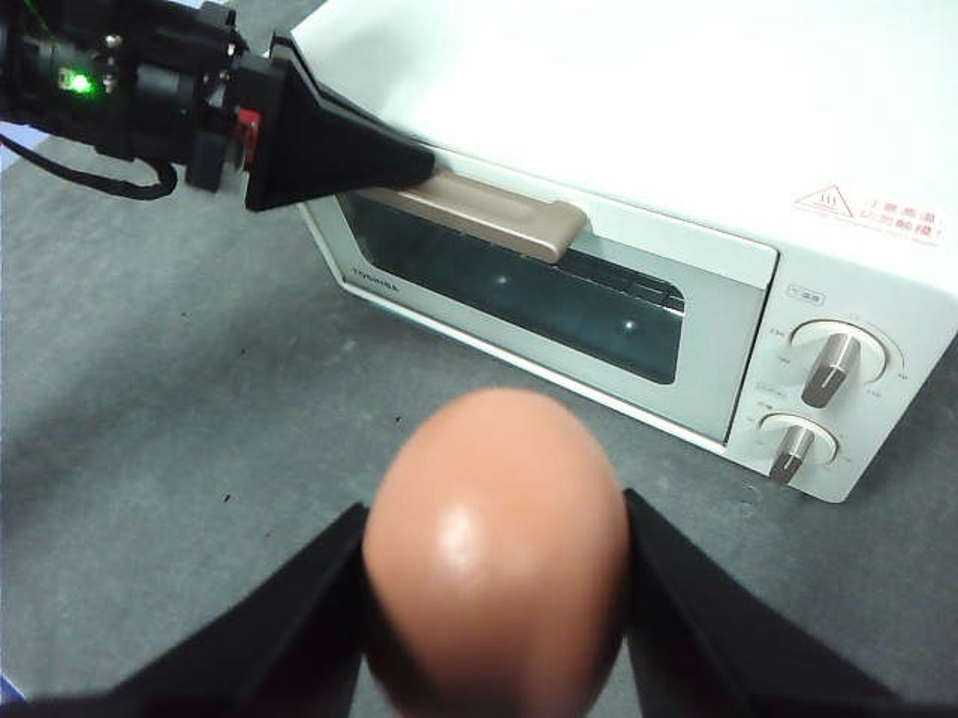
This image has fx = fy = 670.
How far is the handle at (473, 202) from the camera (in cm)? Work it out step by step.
Physical span ≈ 2.4 cm
Edges: (464, 231), (480, 182)
Apparent span = √((480 − 464)² + (231 − 182)²) = 52 px
Distance from the camera = focal length × physical span ÷ apparent span = 670 × 2.4 ÷ 52 = 30.9 cm
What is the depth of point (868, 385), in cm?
28.0
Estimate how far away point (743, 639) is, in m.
0.075
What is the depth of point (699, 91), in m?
0.304
